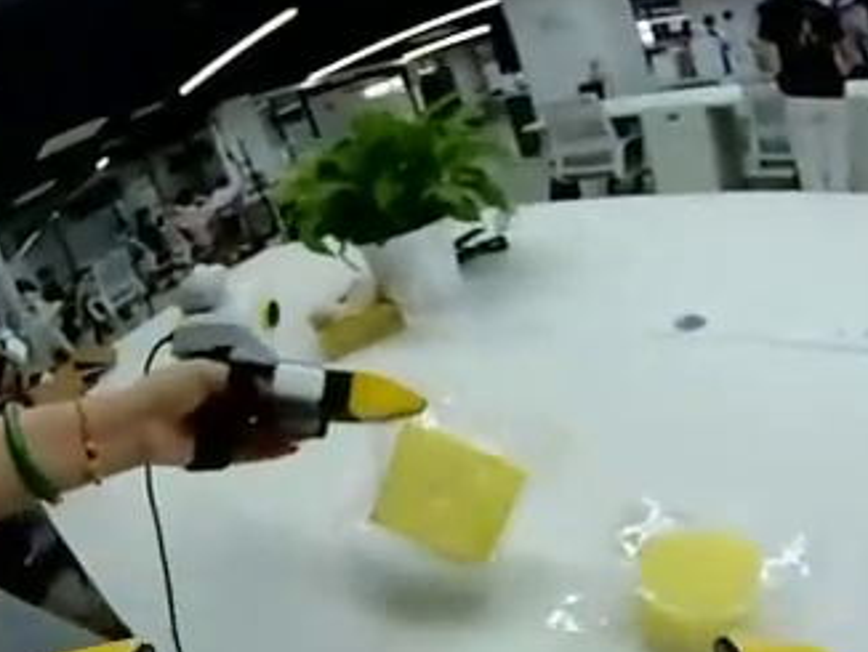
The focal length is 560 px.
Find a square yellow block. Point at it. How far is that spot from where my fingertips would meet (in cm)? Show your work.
Where the fingertips would meet: pixel (480, 633), depth ≈ 12.8 cm
Square yellow block: pixel (448, 490), depth ≈ 35.3 cm
Forward = object depth - fingertip depth = 35.3 - 12.8 = 22.5 cm
Right of the fingertips ≈ -0.2 cm
Down from the fingertips ≈ -0.1 cm
Straight-line distance = √(forward² + right² + down²) = √(22.5² + (-0.2)² + (-0.1)²) = 22.5 cm
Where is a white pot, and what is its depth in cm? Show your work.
Position in the image: (414, 267)
Opposite edges: (379, 283), (455, 259)
Size in pixels = √((455 - 379)² + (283 - 259)²) = 80 px
Physical size ≈ 12.6 cm
Distance from the camera = focal length × physical size / size in pixels = 560 × 12.6 / 80 = 88.2 cm
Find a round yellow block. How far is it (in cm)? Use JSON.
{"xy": [698, 586], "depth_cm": 27.7}
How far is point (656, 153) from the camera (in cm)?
279.0
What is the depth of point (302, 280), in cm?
133.5
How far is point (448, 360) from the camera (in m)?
0.70
